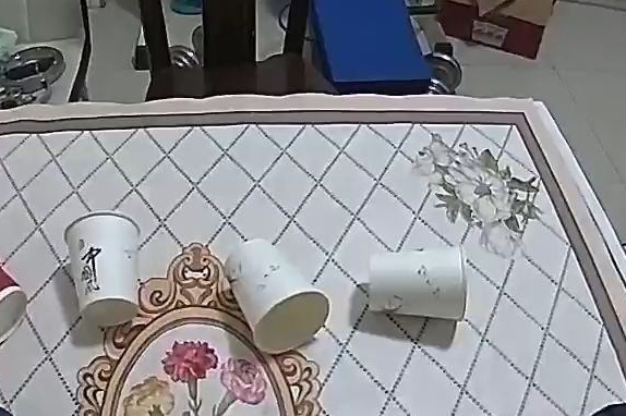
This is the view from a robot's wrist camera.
Input: Using the camera axes x right, y down, z forward, what are the x, y, z coordinates of the white printed cup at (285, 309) in centimetres?
Output: (-1.4, 7.8, 56.1)
